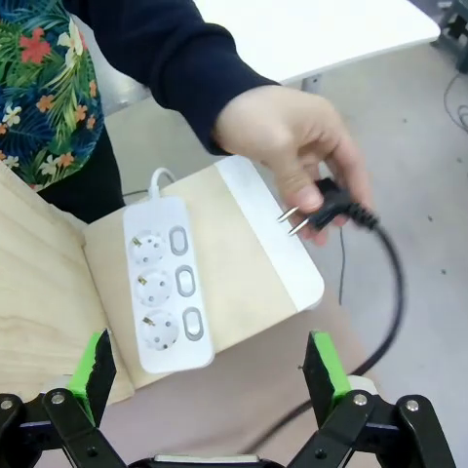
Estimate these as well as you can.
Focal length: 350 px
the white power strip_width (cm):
7.4
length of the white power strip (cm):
19.0
